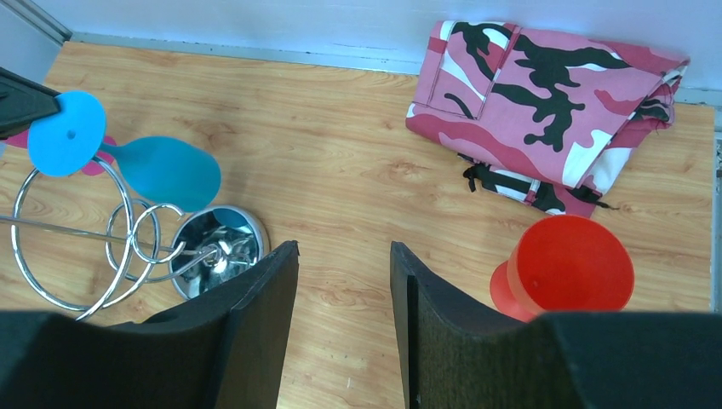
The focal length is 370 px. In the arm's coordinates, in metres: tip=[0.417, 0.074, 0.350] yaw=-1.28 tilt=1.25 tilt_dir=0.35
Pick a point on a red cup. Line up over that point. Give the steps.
Red cup: at (567, 270)
Spot straight below the gripper: (402, 314)
Error right in the image: about 0.142 m
Error up in the image: about 0.019 m
Image right, in the arm's axes = (cos(yaw), sin(yaw)) = (cos(-1.28), sin(-1.28)) = (0.287, -0.958)
Image up, in the arm's axes = (-sin(yaw), cos(yaw)) = (0.958, 0.287)
Move = error right * image right + error up * image up = 0.142 * (0.287, -0.958) + 0.019 * (0.958, 0.287) = (0.059, -0.131) m
New position = tip + move = (0.417, 0.074) + (0.059, -0.131) = (0.476, -0.057) m
Distance to move = sqrt(0.059^2 + (-0.131)^2) = 0.144 m
Lined up already (within 0.02 m)? 0.144 >= 0.02, so no
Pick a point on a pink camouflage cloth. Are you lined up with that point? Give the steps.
Pink camouflage cloth: at (545, 101)
Spot straight below the gripper: (402, 314)
Error right in the image: about 0.177 m
Error up in the image: about 0.218 m
Image right, in the arm's axes = (cos(yaw), sin(yaw)) = (cos(-1.28), sin(-1.28)) = (0.287, -0.958)
Image up, in the arm's axes = (-sin(yaw), cos(yaw)) = (0.958, 0.287)
Move = error right * image right + error up * image up = 0.177 * (0.287, -0.958) + 0.218 * (0.958, 0.287) = (0.260, -0.107) m
New position = tip + move = (0.417, 0.074) + (0.260, -0.107) = (0.677, -0.033) m
Distance to move = sqrt(0.260^2 + (-0.107)^2) = 0.281 m
Lined up (within 0.02 m)? 0.281 >= 0.02, so no
